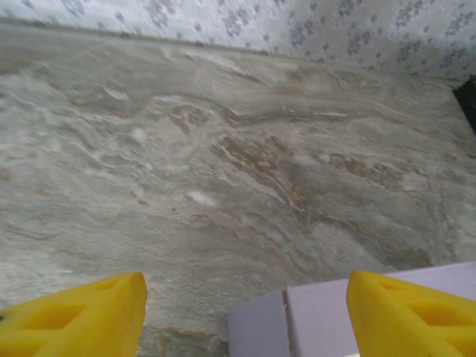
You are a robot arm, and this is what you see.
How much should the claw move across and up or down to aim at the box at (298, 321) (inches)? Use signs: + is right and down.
[+1.1, +2.4]
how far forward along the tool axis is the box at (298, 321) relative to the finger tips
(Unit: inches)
1.4
